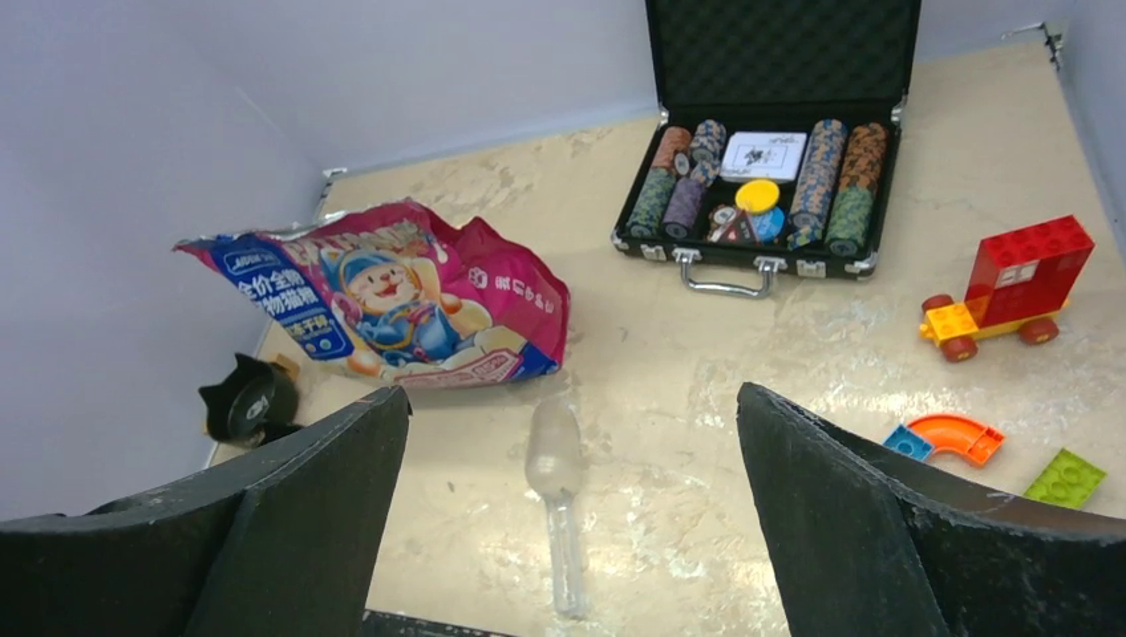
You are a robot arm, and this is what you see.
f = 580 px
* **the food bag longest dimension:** 14.1 inches
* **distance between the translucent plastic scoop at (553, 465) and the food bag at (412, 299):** 9.3 inches
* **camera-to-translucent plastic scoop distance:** 25.1 inches
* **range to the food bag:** 22.8 inches
